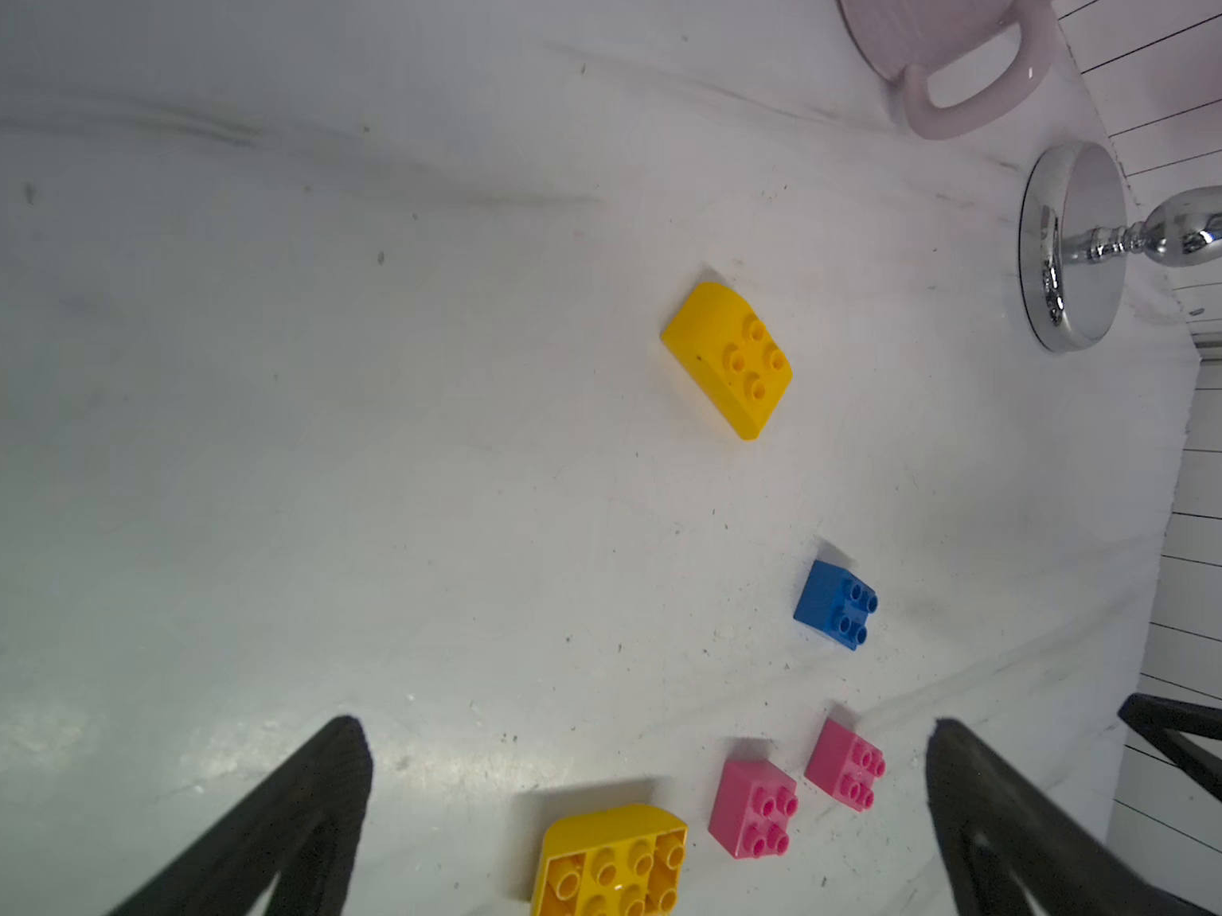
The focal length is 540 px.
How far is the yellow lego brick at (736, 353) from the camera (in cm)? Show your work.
Actual size ≈ 3.7 cm
Edge pixels: (698, 385), (766, 329)
Size in the image = √((766 - 698)² + (385 - 329)²) = 88 px
Distance from the camera = focal length × actual size / size in the image = 540 × 3.7 / 88 = 22.7 cm
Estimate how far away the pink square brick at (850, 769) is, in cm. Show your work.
Actual size ≈ 3.4 cm
Edge pixels: (815, 748), (872, 782)
Size in the image = √((872 - 815)² + (782 - 748)²) = 66 px
Distance from the camera = focal length × actual size / size in the image = 540 × 3.4 / 66 = 27.8 cm
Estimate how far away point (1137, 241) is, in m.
0.395
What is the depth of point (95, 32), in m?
0.127
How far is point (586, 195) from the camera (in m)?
0.201
